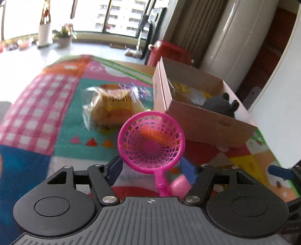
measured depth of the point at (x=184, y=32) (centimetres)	81.1
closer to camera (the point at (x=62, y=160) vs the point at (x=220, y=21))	point at (x=62, y=160)
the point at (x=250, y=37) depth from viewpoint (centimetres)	57.5
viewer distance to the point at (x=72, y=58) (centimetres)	32.8
